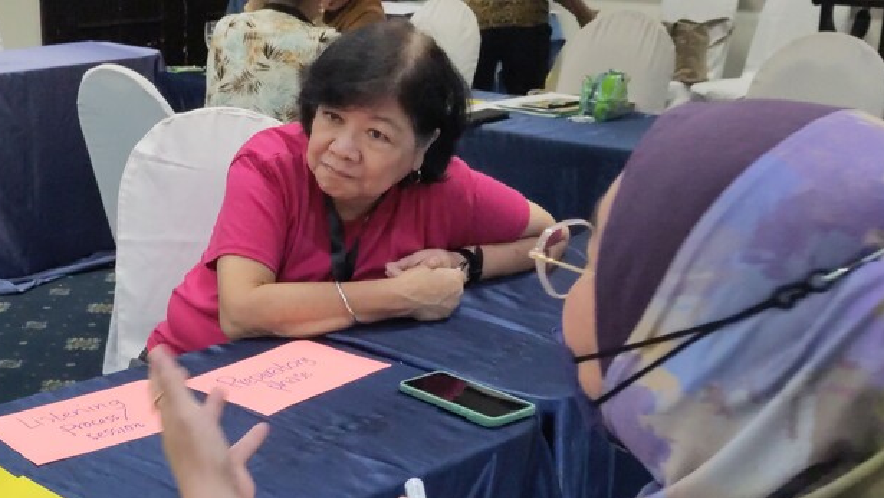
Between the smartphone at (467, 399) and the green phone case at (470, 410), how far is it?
Estimated: 35 mm.
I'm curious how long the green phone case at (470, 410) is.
Probably 160 mm.
